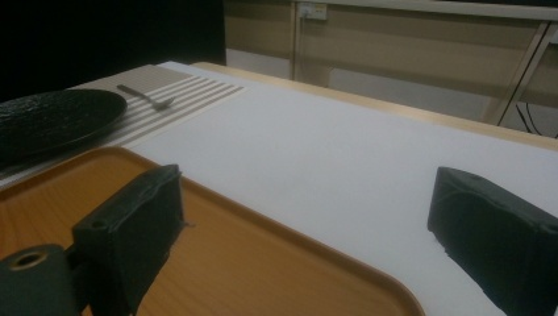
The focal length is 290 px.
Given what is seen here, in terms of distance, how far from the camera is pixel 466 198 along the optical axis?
6.9cm

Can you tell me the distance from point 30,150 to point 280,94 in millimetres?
372

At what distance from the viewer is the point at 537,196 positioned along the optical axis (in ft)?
0.988

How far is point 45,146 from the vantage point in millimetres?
350

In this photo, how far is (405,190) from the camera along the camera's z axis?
30.8cm

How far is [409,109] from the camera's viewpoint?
1.656 feet

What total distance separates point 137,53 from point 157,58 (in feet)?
0.231

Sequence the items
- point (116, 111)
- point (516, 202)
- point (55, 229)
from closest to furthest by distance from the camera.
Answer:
point (516, 202) → point (55, 229) → point (116, 111)

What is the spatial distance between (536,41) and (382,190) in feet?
4.819

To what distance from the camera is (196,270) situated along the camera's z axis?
22.0cm

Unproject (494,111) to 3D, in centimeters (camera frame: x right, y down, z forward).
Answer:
(109.9, -23.7, 144.7)

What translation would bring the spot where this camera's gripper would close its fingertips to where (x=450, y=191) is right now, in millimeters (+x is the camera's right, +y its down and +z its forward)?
(36, 2, -38)

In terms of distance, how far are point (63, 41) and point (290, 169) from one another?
0.701 metres

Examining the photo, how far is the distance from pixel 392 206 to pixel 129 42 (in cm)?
85.3

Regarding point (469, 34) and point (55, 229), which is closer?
point (55, 229)

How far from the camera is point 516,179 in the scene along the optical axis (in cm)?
32.5

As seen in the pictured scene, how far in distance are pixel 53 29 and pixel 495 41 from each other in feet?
5.487

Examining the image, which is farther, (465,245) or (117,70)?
(117,70)

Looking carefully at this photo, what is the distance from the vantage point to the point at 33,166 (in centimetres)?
33.3

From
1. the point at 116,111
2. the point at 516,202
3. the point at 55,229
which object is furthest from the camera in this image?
the point at 116,111

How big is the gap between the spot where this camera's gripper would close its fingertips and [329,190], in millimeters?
201

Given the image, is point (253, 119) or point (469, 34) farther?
point (469, 34)

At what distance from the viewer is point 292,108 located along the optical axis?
0.474 meters

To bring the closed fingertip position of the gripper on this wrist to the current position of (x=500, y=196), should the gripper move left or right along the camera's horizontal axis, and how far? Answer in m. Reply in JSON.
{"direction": "right", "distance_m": 0.042}

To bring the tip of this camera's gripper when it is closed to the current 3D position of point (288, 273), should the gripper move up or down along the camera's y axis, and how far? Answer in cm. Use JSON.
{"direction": "down", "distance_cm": 8.2}

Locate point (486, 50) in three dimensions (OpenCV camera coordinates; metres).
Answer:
(0.980, -0.505, 1.339)

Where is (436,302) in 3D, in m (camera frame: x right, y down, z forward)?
(0.113, 0.104, 0.204)
